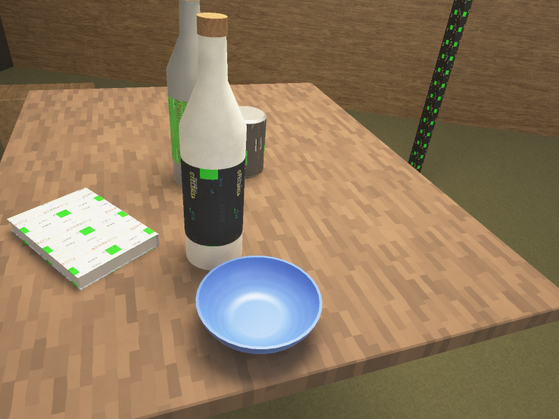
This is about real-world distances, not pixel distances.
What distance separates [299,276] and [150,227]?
24.4cm

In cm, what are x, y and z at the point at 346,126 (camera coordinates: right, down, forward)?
(15.9, -19.6, 99.1)

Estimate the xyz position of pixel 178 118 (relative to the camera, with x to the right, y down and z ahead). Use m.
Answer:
(-0.156, -0.141, 0.649)

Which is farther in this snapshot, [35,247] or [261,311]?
[35,247]

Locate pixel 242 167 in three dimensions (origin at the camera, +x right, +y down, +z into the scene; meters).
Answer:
(-0.043, -0.050, 0.492)

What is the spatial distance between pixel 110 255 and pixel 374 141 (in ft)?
2.04

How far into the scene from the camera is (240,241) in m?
0.55

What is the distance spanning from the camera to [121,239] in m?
0.55

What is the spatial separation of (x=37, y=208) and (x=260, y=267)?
33.7cm

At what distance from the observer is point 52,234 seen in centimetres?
55.1

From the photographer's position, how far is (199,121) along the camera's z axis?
442 mm

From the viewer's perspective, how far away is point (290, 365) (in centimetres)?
43.8

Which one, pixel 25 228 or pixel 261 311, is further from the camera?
pixel 25 228

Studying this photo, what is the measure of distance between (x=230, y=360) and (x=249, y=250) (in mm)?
181

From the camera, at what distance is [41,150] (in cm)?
77.7

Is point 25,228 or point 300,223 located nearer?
point 25,228

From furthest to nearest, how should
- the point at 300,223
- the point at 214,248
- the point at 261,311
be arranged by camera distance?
the point at 300,223 > the point at 214,248 > the point at 261,311

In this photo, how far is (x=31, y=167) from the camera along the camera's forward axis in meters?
0.72

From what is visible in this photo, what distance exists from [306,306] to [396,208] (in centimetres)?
30.3

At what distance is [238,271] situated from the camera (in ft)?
1.69

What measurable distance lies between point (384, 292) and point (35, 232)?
46.3cm

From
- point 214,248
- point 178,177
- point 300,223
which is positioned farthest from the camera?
point 178,177

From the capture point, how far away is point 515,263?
611 millimetres
